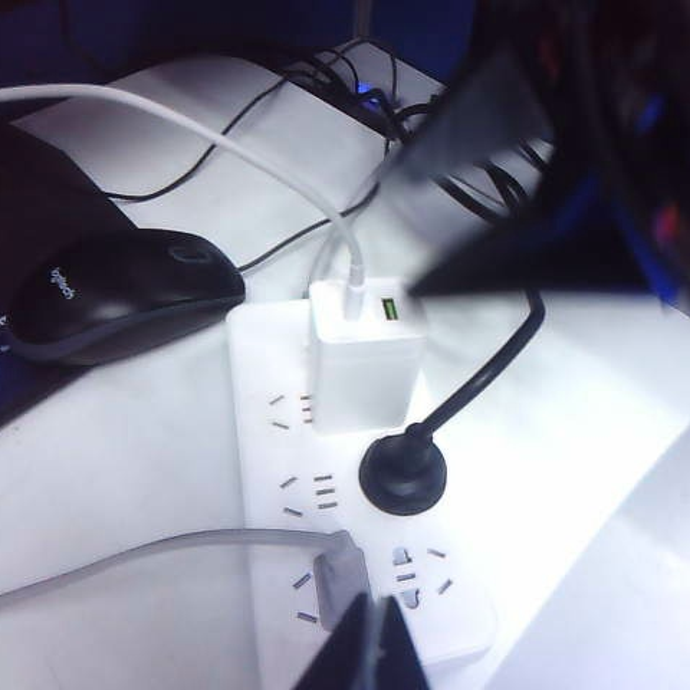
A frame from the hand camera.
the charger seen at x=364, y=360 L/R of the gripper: left
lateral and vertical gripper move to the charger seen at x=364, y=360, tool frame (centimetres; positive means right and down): -2.2, 5.0
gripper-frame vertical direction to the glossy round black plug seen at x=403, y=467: down
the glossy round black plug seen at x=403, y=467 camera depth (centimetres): 27.2
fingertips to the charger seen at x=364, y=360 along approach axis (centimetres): 15.8
